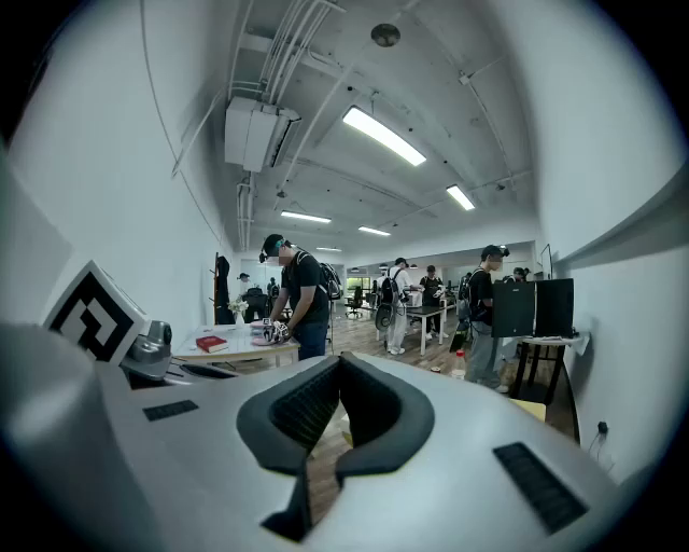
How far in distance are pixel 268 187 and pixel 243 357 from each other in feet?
12.891

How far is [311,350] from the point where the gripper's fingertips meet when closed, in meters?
1.342

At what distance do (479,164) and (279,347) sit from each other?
402.1 centimetres

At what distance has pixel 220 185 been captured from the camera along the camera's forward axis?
7.742ft

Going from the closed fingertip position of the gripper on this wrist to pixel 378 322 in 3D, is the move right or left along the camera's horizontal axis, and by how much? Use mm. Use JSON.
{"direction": "right", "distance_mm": 637}

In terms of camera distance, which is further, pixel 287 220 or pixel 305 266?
pixel 287 220

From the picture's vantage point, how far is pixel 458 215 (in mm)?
4097

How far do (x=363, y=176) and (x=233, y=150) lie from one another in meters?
2.452

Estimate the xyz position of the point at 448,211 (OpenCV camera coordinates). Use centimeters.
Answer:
(324.1, -184.4, 430.7)

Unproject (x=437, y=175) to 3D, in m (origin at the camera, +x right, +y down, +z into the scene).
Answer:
(1.957, -1.992, 2.781)

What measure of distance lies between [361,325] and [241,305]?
3788 millimetres

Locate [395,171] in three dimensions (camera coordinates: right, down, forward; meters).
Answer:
(1.077, -2.023, 2.906)

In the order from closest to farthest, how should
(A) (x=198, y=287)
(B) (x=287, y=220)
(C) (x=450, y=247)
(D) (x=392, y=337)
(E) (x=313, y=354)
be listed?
(E) (x=313, y=354) < (A) (x=198, y=287) < (D) (x=392, y=337) < (C) (x=450, y=247) < (B) (x=287, y=220)

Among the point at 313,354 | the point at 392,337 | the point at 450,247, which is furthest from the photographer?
the point at 450,247

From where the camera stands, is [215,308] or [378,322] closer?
[215,308]

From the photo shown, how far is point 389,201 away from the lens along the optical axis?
4.374m

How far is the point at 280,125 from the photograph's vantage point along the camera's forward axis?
133.8 centimetres

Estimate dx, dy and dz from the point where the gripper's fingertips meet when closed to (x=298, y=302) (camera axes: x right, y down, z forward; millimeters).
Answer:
(-349, 194, 1190)

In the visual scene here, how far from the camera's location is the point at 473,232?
3.760 m

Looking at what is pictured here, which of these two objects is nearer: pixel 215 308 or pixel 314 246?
pixel 215 308

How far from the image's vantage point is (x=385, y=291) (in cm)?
277.0

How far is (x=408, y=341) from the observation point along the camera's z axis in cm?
316.4

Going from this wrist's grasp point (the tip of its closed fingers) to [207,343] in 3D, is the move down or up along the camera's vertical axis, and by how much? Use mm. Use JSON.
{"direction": "down", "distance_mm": 507}

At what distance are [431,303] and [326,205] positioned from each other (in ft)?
12.775

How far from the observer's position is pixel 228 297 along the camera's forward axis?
205.3 cm

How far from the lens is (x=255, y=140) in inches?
55.42

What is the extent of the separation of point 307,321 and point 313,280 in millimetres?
356
